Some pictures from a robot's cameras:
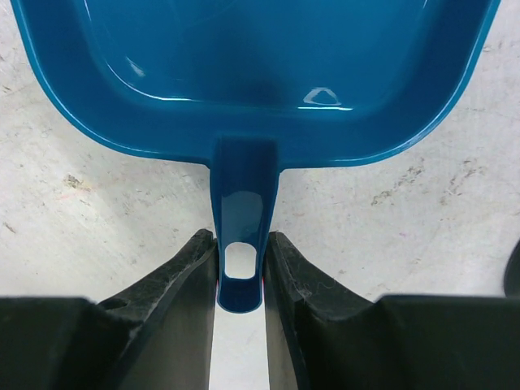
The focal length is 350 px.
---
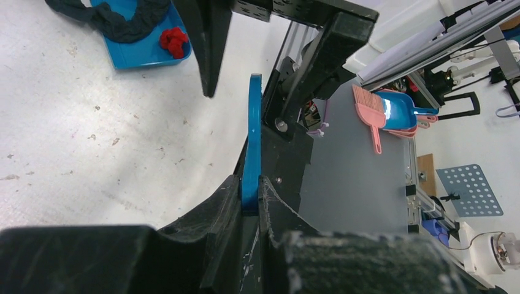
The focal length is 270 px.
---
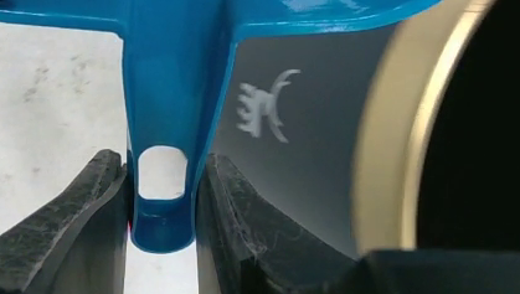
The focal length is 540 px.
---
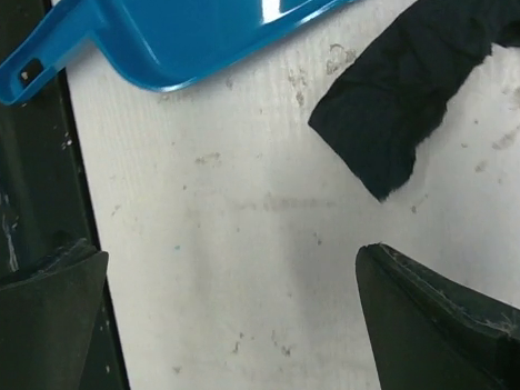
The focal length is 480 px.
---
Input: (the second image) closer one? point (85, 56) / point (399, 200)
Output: Point (85, 56).
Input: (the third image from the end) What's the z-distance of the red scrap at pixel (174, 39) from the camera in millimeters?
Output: Around 374 mm.
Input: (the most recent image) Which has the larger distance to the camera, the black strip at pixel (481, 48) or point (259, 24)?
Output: Point (259, 24).
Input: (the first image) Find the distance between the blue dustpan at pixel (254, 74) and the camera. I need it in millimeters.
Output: Around 126 mm.
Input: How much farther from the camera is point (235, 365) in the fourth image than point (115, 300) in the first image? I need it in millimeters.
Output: 195 mm.
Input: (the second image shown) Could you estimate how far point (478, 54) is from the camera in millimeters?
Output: Around 1100 mm.
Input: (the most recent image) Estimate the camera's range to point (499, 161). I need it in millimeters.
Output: Around 199 mm.
